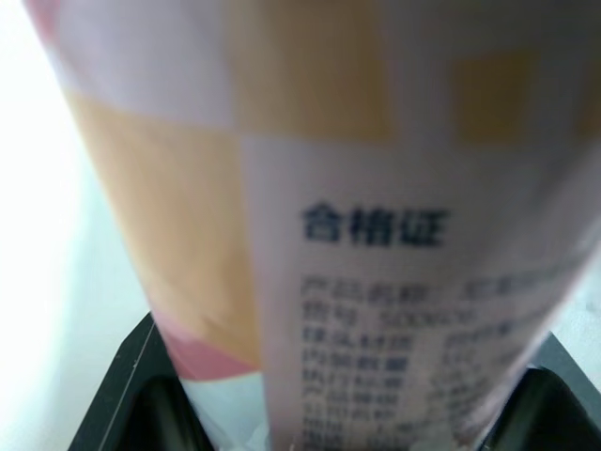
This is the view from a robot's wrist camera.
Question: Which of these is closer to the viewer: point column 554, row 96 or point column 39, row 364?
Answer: Point column 554, row 96 is nearer the lens.

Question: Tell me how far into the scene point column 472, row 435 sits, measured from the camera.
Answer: Roughly 6.6 centimeters.

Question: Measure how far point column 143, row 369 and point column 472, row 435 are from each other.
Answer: It comes to 6.0 centimeters.

